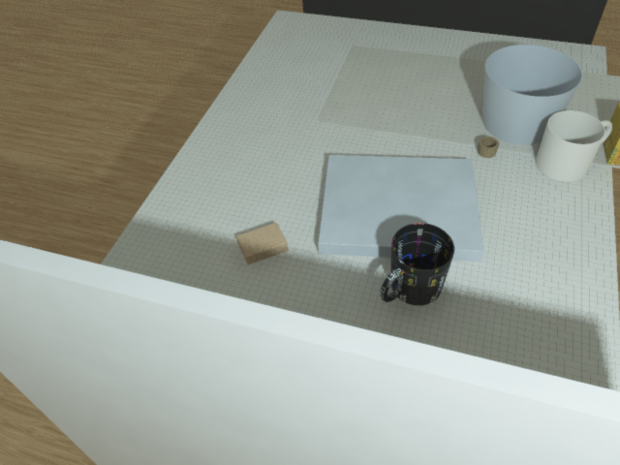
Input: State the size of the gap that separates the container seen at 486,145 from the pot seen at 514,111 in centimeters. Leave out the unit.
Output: 2.3
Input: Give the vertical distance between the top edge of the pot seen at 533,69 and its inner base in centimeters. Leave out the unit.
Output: 10.3
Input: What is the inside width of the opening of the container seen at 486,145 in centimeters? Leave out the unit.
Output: 2.4
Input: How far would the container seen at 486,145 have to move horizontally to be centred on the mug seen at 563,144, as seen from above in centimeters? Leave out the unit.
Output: 12.1
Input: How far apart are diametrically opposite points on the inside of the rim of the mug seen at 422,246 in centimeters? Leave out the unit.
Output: 7.7
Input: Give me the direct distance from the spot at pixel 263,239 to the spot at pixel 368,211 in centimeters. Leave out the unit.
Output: 16.5
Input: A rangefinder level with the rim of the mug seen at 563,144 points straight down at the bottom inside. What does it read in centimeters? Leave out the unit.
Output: 7.0
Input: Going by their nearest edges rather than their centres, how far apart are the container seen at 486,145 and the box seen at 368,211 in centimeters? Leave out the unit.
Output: 3.8
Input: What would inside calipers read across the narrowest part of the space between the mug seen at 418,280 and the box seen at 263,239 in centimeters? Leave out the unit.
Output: 15.7
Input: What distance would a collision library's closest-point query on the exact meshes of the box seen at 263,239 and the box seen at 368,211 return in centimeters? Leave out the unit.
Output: 4.6
